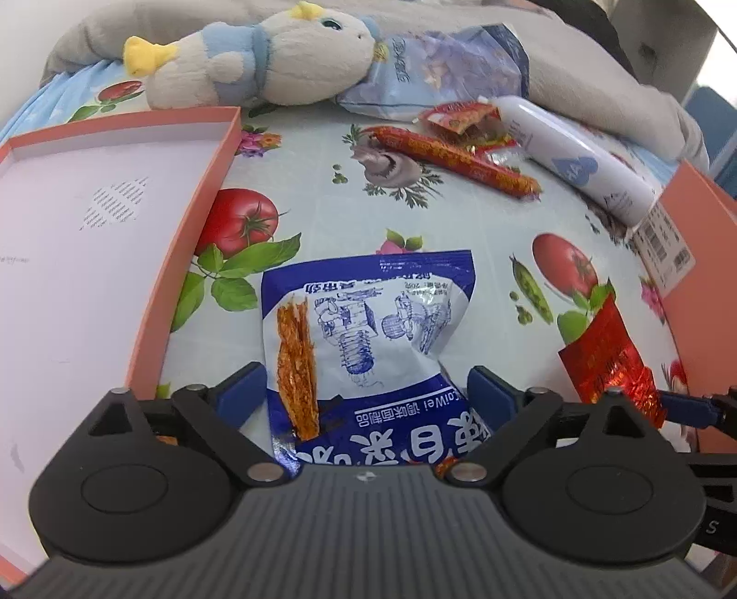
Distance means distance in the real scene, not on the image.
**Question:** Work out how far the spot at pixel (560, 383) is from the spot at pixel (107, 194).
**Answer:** Approximately 35.0 centimeters.

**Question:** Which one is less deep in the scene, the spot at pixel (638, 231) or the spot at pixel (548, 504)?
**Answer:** The spot at pixel (548, 504).

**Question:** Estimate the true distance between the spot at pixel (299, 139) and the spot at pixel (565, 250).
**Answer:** Approximately 25.4 centimeters.

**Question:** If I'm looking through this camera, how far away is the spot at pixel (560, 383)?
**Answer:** Approximately 18.0 centimeters.

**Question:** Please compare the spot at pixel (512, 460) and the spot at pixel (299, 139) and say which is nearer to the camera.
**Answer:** The spot at pixel (512, 460).

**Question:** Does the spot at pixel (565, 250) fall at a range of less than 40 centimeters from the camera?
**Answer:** Yes.

